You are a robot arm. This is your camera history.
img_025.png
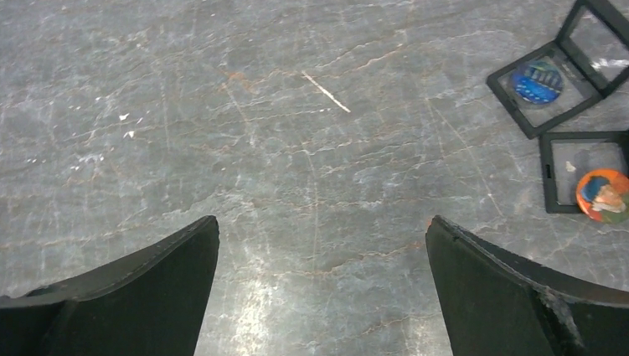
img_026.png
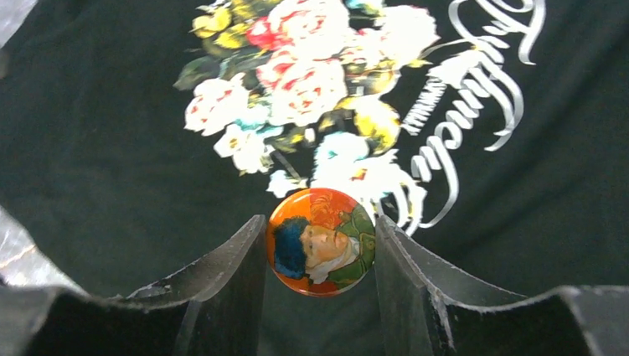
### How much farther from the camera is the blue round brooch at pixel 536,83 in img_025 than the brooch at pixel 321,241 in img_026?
17.3 cm

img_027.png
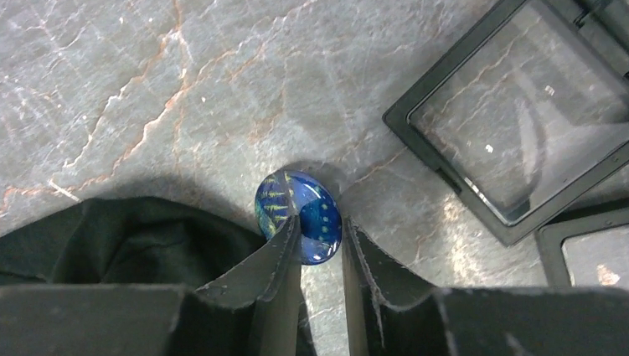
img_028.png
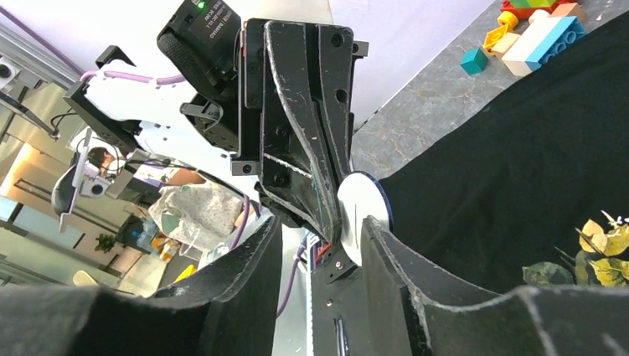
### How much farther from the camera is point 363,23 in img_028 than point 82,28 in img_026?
31.7 cm

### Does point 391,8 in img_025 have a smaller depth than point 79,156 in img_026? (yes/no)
no

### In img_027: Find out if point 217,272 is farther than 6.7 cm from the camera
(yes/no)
yes

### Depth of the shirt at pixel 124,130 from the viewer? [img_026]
roughly 32.1 cm

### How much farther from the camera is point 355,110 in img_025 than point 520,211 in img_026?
13.7 cm

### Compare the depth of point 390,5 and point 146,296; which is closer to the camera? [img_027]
point 146,296

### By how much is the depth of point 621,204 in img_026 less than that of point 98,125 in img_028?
27.1 cm

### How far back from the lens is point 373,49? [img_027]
roughly 13.9 cm

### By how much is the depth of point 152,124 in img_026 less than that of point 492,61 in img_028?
19.8 cm

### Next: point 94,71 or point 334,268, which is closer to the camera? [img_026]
point 334,268

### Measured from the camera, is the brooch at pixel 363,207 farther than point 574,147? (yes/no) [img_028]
no

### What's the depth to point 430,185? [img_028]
roughly 46.0 cm

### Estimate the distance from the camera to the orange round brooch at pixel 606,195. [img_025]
roughly 27.4 cm

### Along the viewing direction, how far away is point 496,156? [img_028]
roughly 39.8 cm

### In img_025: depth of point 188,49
roughly 41.7 cm

